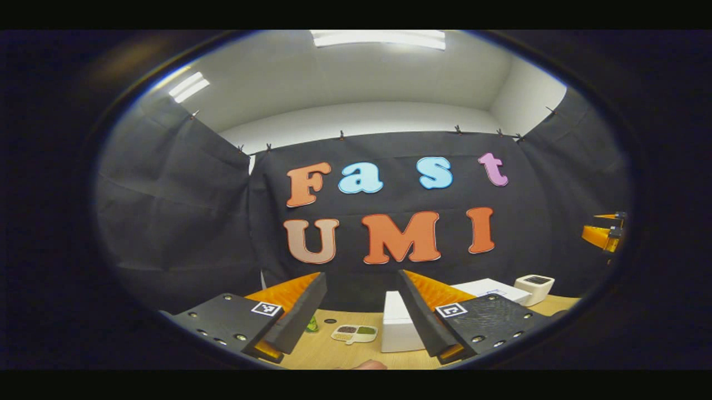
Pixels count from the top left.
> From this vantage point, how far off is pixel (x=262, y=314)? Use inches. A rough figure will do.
Roughly 2 in.
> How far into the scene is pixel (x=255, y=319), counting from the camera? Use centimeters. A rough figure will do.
Roughly 5 cm.
